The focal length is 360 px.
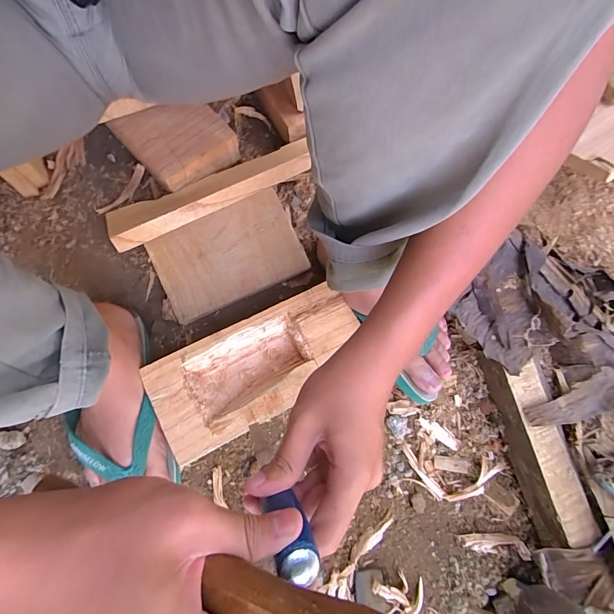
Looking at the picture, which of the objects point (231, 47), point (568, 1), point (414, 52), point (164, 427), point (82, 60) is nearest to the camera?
point (568, 1)

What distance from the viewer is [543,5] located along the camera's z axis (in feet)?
0.360

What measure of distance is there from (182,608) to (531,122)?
25.1 centimetres

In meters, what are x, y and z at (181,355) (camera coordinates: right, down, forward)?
(-0.146, 0.056, 0.424)

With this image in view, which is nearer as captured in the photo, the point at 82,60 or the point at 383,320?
the point at 383,320

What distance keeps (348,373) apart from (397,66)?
179 millimetres

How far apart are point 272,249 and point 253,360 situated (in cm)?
15.3

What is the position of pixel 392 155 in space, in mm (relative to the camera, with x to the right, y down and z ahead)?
(44, -78, 187)

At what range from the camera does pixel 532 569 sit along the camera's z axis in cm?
48.4

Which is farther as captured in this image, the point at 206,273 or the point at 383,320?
the point at 206,273

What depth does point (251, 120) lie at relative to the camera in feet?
1.875

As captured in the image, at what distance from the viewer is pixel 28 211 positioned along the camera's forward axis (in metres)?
0.495

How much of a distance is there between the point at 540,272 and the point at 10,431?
67.9 centimetres

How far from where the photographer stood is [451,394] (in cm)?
48.8

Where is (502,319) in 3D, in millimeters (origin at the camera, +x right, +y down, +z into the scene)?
(235, 15, 435)

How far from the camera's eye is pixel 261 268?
49.5cm

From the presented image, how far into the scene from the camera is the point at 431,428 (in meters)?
0.487

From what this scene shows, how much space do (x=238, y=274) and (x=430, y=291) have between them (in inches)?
11.87

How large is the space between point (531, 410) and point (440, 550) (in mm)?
215

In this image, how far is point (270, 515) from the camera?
0.632 ft

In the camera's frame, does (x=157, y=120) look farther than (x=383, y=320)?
Yes

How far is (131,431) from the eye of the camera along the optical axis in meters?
0.391

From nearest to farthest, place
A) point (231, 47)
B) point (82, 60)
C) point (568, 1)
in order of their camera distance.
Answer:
point (568, 1), point (231, 47), point (82, 60)
